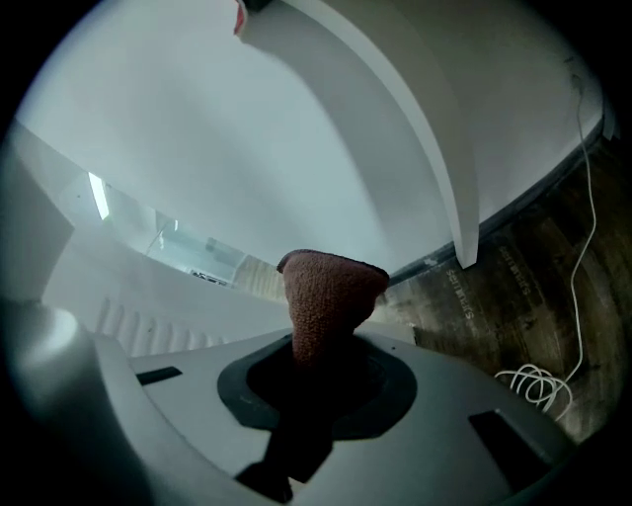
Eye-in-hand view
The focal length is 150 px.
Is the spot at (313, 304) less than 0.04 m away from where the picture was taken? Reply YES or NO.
NO

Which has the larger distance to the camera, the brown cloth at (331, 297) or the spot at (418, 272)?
spot at (418, 272)

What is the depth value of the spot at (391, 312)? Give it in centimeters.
53.8

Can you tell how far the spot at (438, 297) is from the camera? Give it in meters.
0.419

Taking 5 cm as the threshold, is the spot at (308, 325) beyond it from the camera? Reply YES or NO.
YES

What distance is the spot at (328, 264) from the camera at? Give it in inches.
3.4

